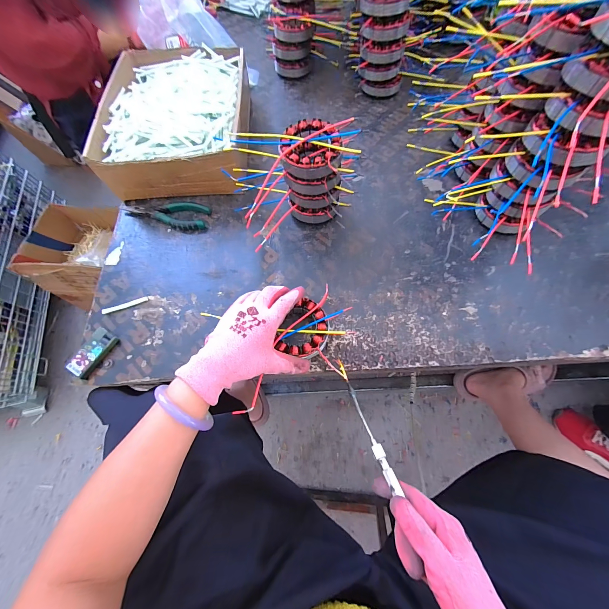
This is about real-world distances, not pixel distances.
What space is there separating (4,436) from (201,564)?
1.106 meters

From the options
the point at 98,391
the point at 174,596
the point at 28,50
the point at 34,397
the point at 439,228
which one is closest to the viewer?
the point at 174,596

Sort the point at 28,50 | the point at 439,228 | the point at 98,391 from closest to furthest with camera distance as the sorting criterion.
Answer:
the point at 98,391, the point at 439,228, the point at 28,50

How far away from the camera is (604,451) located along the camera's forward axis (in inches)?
28.24

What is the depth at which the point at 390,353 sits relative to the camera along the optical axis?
0.375 m

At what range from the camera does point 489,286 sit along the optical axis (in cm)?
40.9

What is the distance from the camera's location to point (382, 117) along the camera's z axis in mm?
583

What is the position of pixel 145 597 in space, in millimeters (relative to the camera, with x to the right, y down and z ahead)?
(-156, 288, 267)

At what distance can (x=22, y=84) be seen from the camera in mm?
675

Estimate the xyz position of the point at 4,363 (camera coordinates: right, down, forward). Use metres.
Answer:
(-0.877, 0.173, 0.794)

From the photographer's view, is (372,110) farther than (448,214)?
Yes

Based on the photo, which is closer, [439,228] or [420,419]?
[439,228]

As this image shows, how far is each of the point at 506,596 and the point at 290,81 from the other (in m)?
0.975

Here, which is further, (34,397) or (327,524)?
(34,397)

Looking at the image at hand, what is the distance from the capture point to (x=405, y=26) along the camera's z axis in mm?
508

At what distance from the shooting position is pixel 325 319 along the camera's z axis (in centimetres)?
36.7

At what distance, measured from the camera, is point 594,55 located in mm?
255

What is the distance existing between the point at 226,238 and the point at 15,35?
64.8 centimetres

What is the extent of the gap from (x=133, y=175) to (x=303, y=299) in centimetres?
35.1

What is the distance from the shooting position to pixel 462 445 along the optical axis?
80.0 cm

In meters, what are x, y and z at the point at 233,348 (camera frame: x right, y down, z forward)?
(-0.076, 0.047, 0.291)

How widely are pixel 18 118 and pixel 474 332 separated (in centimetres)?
116.8

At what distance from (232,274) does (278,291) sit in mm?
121
